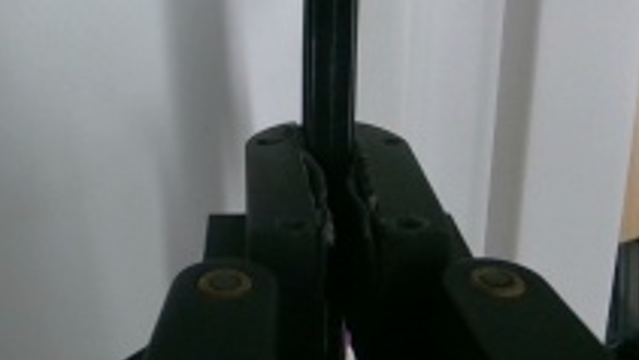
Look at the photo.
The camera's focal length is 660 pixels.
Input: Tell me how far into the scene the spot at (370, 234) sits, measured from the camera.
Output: Looks like 8.2 cm.
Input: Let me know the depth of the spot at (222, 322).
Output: The depth is 6.7 cm.
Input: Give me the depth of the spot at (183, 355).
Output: Approximately 6.2 cm.
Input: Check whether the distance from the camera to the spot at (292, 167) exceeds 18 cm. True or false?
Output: False
